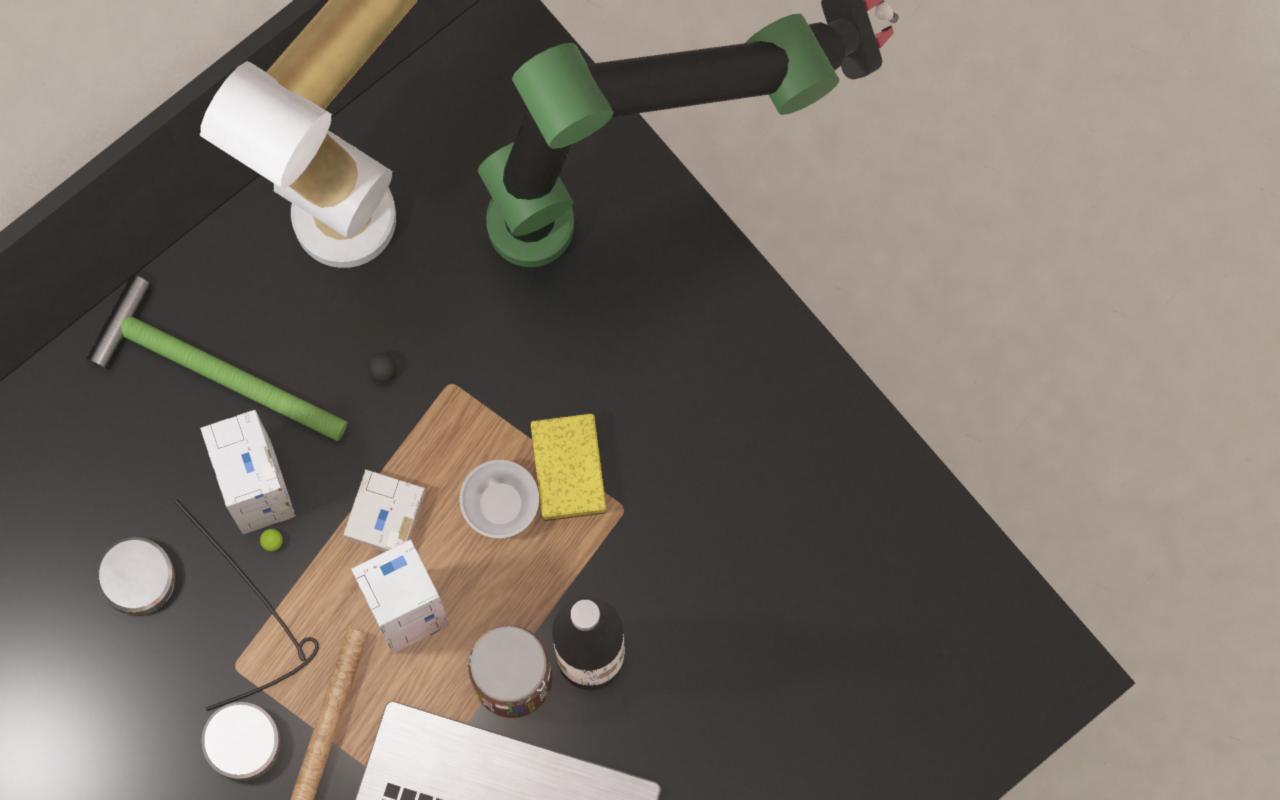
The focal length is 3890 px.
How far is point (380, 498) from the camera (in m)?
4.371
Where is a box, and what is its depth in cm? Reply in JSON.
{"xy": [248, 472], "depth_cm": 423.1}
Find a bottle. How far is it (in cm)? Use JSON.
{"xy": [589, 642], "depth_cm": 413.0}
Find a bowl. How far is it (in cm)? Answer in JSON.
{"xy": [499, 499], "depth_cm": 439.2}
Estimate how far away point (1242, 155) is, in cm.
532.5
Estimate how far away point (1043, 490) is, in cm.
522.8
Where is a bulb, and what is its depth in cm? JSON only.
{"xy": [885, 13], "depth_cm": 438.5}
